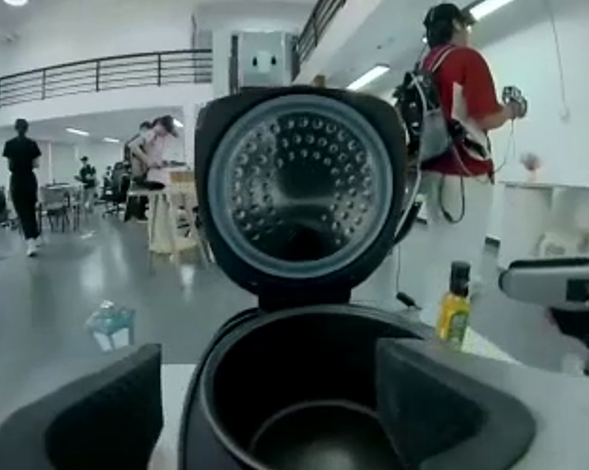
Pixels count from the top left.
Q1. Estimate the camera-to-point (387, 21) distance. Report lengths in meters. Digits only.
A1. 2.41

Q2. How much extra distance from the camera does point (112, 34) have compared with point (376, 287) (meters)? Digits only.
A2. 2.17

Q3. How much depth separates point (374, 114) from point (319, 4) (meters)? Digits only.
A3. 3.37

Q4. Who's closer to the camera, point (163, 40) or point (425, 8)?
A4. point (425, 8)

